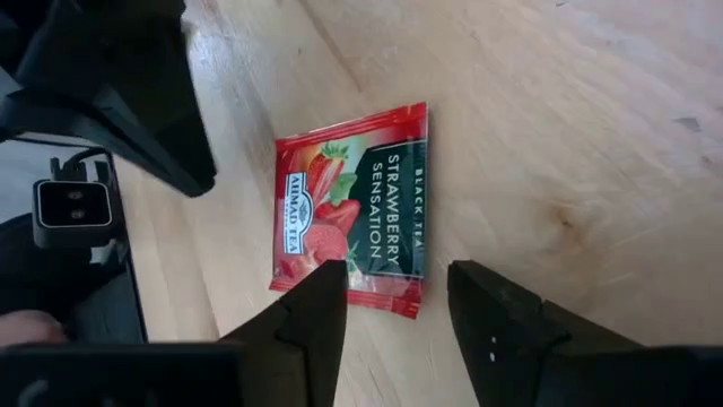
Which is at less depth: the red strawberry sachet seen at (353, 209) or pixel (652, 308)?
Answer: pixel (652, 308)
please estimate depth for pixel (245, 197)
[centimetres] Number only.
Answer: 17.9
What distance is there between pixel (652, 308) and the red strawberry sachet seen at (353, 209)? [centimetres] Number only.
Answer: 8.6
